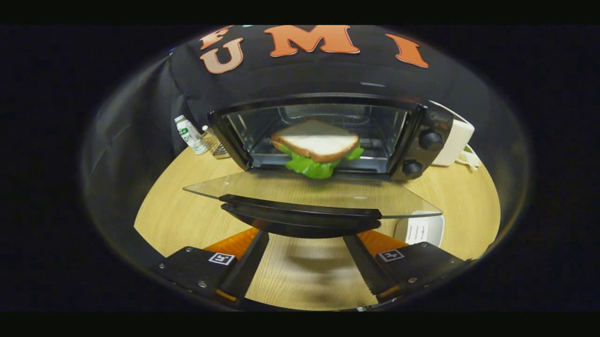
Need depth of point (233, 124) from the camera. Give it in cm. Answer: It's about 29.8 centimeters away.
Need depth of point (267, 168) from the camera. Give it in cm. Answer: It's about 38.8 centimeters away.
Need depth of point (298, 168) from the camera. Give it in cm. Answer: It's about 24.6 centimeters away.
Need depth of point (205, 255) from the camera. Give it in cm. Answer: It's about 7.5 centimeters away.
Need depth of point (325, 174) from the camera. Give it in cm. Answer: It's about 23.0 centimeters away.
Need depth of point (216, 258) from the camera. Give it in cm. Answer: It's about 7.5 centimeters away.
